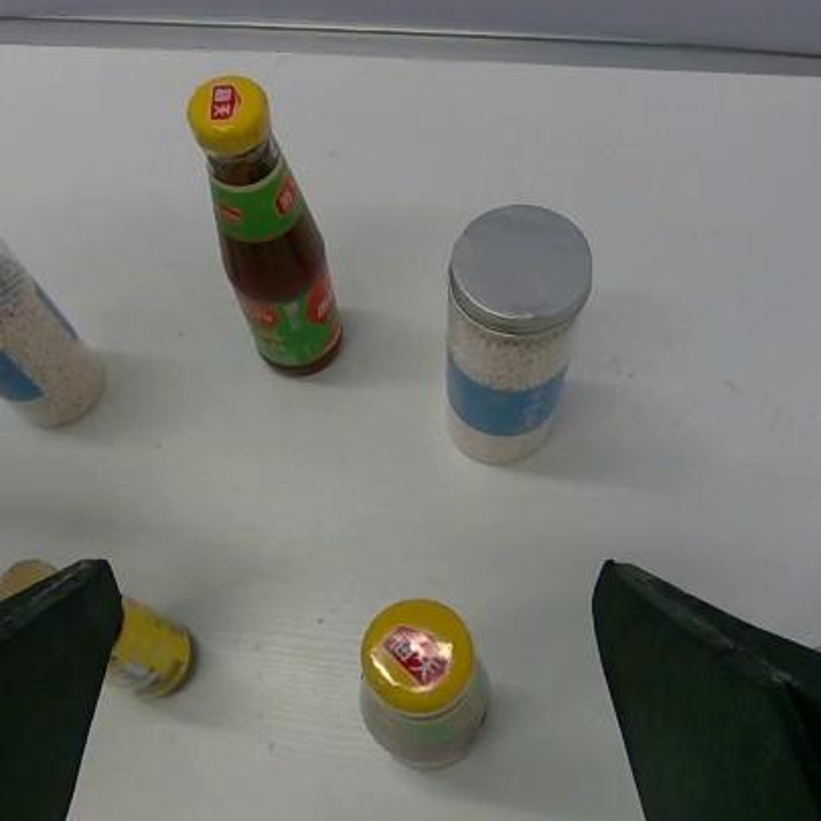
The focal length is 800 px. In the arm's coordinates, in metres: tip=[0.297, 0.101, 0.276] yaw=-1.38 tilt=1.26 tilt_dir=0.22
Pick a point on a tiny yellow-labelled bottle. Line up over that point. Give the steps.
Tiny yellow-labelled bottle: at (151, 659)
Going straight down, the gripper lands at: (383, 656)
Error right in the picture ≈ -0.116 m
Error up in the picture ≈ 0.022 m
Picture right, in the arm's axes = (cos(yaw), sin(yaw)) = (cos(-1.38), sin(-1.38)) = (0.190, -0.982)
Picture up, in the arm's axes = (-sin(yaw), cos(yaw)) = (0.982, 0.190)
Move = error right · picture right + error up · picture up = -0.116 · (0.190, -0.982) + 0.022 · (0.982, 0.190) = (0.000, 0.118) m
Goal = tip + move = (0.297, 0.101) + (0.000, 0.118) = (0.297, 0.219) m
Length of the move = √(0.000² + 0.118²) = 0.118 m
Lined up already (within 0.02 m)? 0.118 ≥ 0.02, so no
